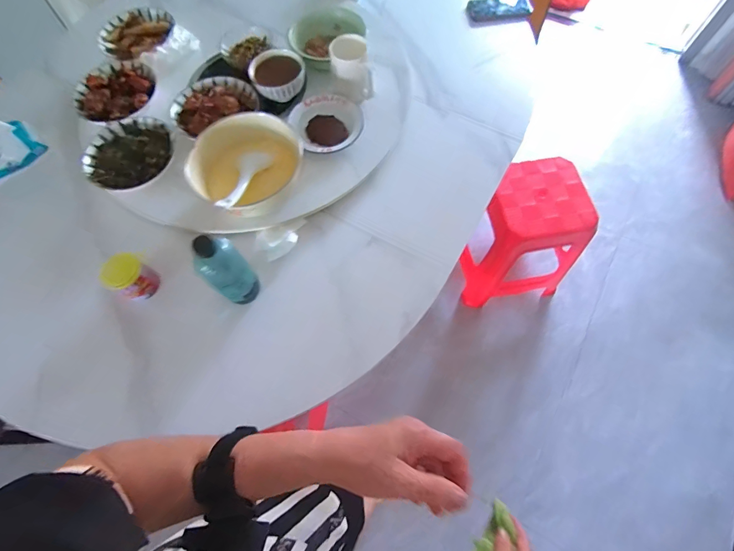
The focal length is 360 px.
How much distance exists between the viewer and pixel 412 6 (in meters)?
1.00

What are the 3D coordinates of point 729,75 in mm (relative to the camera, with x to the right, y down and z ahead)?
(1827, -1009, 1841)

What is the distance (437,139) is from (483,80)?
26.1 centimetres

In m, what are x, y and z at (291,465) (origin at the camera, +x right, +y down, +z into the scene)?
(-0.065, 0.165, 0.317)

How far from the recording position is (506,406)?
134.8 cm

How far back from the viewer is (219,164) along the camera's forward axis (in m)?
0.70

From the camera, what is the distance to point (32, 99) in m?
1.01

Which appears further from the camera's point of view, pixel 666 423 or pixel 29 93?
pixel 666 423

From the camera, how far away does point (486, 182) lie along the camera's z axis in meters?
0.74

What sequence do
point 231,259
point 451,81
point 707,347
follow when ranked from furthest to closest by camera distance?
point 707,347 → point 451,81 → point 231,259

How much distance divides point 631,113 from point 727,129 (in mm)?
456

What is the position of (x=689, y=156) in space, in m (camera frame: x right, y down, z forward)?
(1.588, -0.587, 1.797)

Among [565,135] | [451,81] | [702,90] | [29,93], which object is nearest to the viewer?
[451,81]

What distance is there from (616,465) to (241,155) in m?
1.55

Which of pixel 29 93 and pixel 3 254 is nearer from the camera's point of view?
pixel 3 254

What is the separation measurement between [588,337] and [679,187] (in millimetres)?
930

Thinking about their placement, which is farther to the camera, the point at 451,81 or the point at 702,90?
the point at 702,90

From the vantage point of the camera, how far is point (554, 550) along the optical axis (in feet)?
3.97

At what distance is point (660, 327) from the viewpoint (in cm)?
147.7

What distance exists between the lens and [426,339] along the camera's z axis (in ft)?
4.79

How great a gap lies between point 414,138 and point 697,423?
1463mm

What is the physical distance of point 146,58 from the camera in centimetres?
81.1

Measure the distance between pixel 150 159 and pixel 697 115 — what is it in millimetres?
2506
